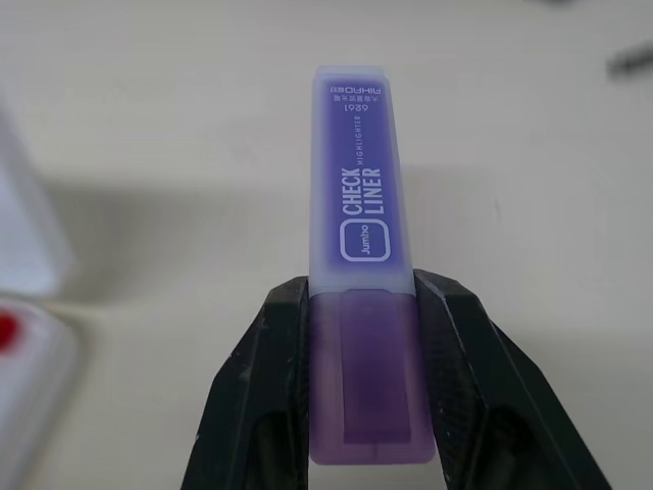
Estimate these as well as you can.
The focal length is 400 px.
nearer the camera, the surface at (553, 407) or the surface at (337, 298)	The surface at (553, 407).
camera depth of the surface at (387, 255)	9.2 centimeters.
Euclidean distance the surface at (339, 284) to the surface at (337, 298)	0.3 centimeters.
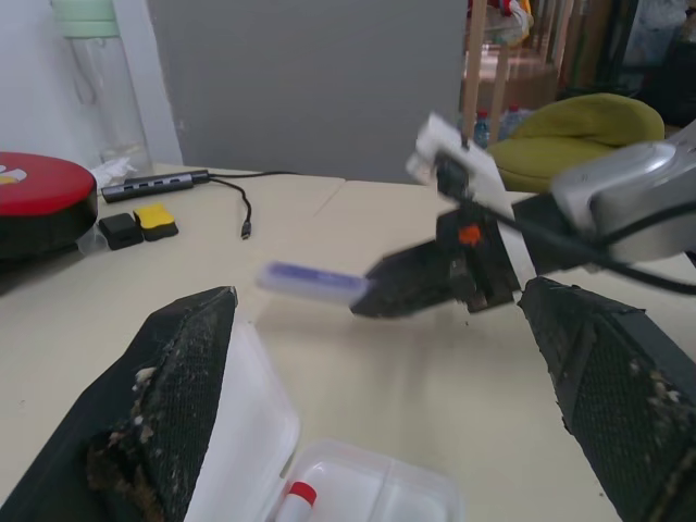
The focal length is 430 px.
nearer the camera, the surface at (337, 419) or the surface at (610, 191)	The surface at (610, 191).
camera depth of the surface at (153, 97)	82.0 centimeters.
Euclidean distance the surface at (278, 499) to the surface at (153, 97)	81.9 centimeters.
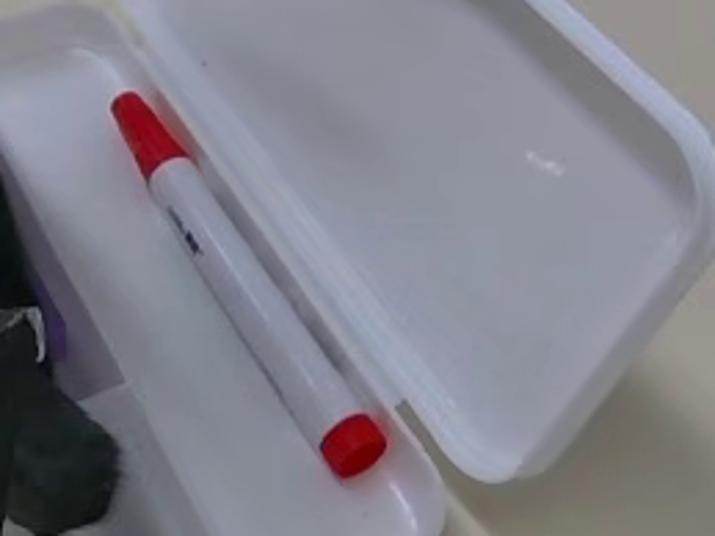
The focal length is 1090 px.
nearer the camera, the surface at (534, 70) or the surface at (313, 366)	The surface at (534, 70).
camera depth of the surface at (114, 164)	29.4 centimeters.
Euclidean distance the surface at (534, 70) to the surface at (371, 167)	5.1 centimeters.
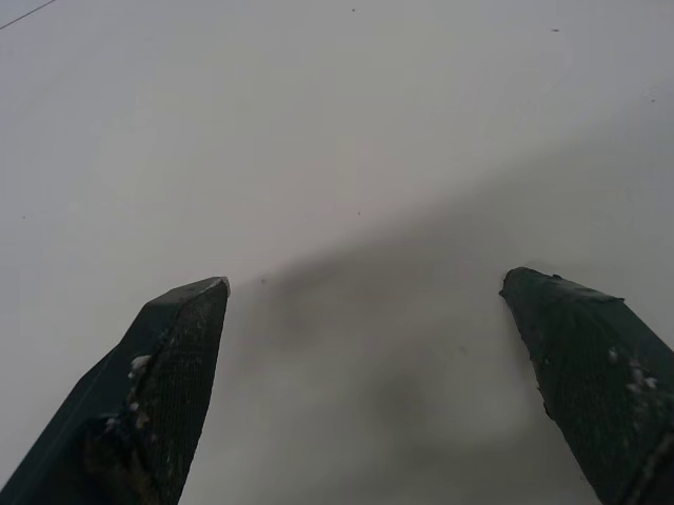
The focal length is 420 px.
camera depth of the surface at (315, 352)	11.1 centimeters.
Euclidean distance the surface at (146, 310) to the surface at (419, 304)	6.6 centimeters.
